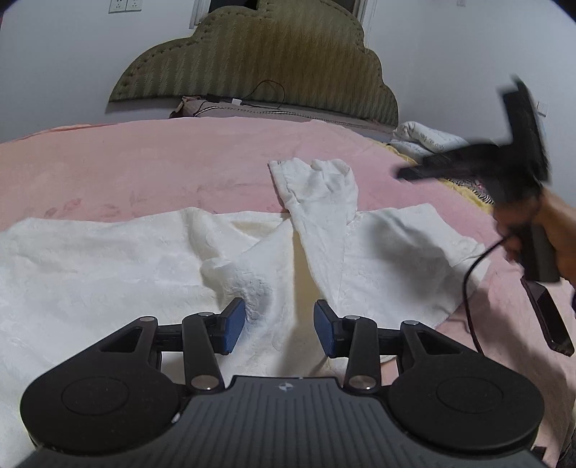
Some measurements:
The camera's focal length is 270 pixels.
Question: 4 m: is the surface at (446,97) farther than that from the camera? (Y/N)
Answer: N

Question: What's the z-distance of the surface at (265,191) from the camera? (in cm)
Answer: 34.4 cm

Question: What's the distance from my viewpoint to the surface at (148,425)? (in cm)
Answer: 4.3 cm

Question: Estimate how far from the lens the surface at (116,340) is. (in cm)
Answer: 7.7 cm

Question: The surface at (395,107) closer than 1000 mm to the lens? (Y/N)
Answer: N

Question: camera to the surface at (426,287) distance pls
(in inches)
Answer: 9.1 in

